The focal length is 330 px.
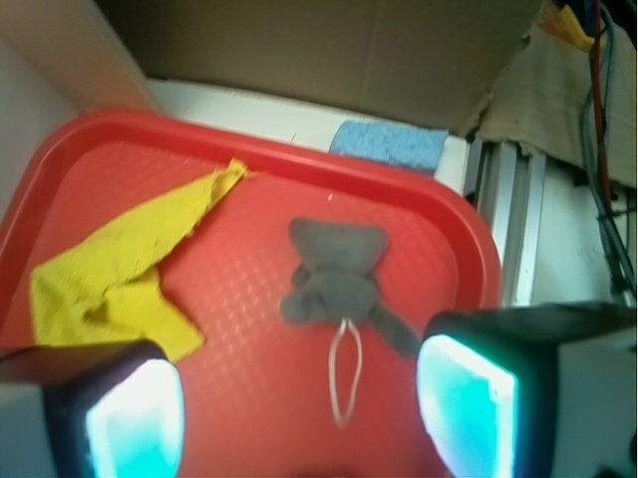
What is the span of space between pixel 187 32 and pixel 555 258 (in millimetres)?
279

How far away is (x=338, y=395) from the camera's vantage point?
0.177 metres

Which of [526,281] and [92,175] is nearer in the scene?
[526,281]

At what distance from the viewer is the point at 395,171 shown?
19.2 cm

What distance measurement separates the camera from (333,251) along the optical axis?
168 millimetres

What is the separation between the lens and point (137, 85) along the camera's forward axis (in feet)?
0.624

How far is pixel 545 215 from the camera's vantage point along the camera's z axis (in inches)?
8.37

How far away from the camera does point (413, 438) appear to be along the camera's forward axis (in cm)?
17.0

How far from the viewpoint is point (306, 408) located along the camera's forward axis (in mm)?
177

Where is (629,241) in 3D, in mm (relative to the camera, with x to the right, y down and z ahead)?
(214, -2, 193)

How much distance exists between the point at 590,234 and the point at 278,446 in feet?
0.801

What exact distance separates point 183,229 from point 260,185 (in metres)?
0.055

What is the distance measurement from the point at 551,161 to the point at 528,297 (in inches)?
4.15

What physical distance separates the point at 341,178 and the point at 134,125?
14.2cm

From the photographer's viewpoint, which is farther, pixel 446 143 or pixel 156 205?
pixel 446 143

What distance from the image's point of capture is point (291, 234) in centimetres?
18.7

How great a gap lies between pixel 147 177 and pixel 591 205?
309 millimetres

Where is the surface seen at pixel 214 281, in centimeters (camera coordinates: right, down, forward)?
(-5.3, 2.2, 19.6)

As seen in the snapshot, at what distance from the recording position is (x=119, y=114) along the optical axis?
8.51 inches

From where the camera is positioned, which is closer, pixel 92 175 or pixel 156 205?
pixel 156 205

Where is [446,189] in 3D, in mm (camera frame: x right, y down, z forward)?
(82, -31, 186)
